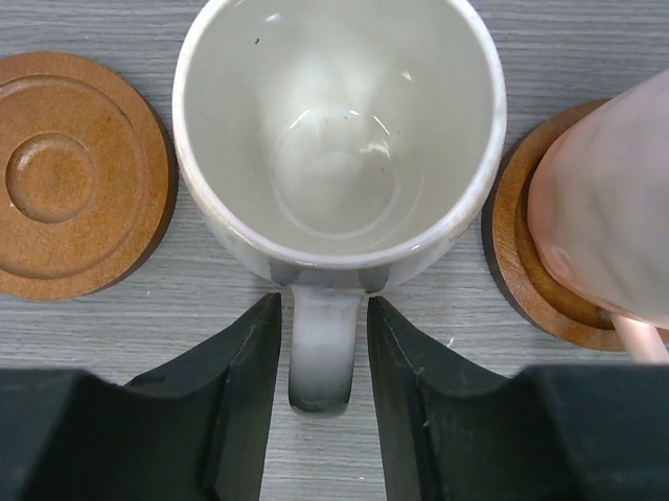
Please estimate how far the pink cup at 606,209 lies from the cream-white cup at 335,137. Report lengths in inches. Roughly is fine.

4 inches

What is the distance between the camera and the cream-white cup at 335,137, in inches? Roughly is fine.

7 inches

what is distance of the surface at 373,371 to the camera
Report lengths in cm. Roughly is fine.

13 centimetres

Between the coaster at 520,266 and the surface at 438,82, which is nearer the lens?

The surface at 438,82

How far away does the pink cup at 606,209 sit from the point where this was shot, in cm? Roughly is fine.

12 centimetres

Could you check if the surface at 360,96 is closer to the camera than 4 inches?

No

